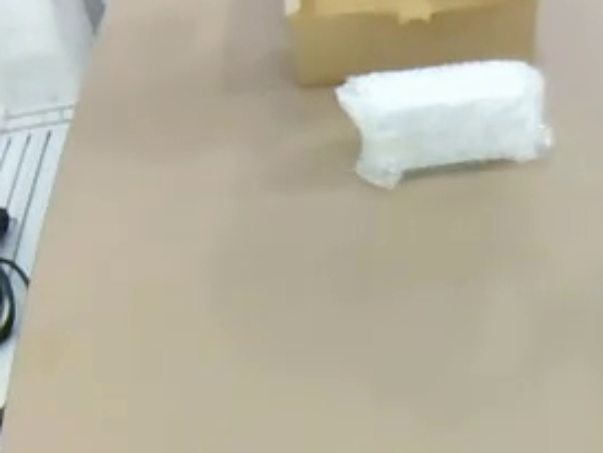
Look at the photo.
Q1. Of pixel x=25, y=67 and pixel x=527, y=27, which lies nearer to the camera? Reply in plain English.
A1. Measured from the camera, the closer of pixel x=25, y=67 and pixel x=527, y=27 is pixel x=527, y=27.

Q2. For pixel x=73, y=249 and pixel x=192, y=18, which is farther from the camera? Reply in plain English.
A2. As for pixel x=73, y=249 and pixel x=192, y=18, the farther away is pixel x=192, y=18.

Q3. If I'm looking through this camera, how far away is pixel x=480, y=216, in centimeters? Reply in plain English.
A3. The camera sees pixel x=480, y=216 at a depth of 66.4 centimetres.

